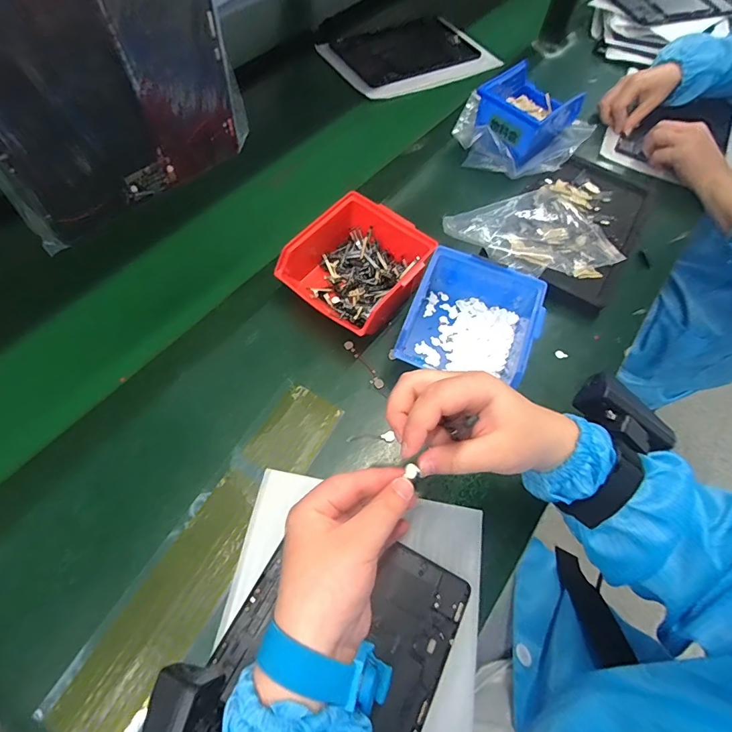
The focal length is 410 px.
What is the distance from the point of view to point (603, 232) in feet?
1.714

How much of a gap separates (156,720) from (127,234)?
1.399ft

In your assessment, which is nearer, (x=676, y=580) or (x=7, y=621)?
(x=676, y=580)

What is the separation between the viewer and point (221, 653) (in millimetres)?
309

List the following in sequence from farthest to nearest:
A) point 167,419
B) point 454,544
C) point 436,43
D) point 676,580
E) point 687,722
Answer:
point 436,43, point 167,419, point 454,544, point 676,580, point 687,722

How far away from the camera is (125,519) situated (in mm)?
355

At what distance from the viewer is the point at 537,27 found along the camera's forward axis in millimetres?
756

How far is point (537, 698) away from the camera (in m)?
0.365

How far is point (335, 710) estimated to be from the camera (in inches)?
8.14

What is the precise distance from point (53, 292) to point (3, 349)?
7.2cm

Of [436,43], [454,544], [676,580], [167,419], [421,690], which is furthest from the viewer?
[436,43]

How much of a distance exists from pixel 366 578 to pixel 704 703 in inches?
7.93

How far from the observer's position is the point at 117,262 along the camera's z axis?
44.6 centimetres

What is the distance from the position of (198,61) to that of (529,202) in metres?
0.418

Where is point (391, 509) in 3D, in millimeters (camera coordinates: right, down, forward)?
(15, 84, 242)

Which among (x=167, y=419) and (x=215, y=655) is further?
(x=167, y=419)

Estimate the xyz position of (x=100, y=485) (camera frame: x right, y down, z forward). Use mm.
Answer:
(-234, 105, 363)

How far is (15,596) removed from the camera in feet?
1.034

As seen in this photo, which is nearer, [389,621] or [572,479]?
[572,479]

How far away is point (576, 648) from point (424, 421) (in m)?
0.333

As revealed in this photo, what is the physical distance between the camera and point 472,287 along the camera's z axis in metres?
0.465

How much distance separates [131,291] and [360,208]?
0.271 metres

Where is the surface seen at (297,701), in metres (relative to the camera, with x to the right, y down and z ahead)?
(-0.033, 0.164, 0.201)
